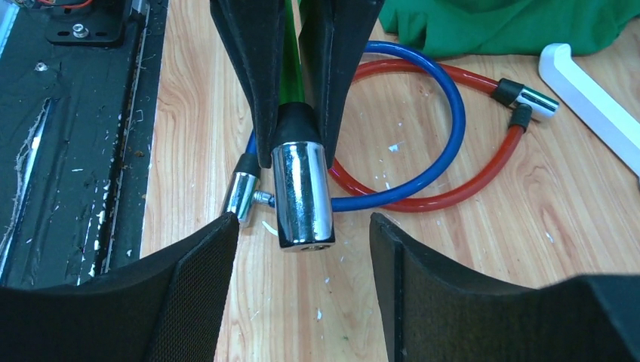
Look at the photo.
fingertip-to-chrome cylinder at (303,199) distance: 3.6 cm.
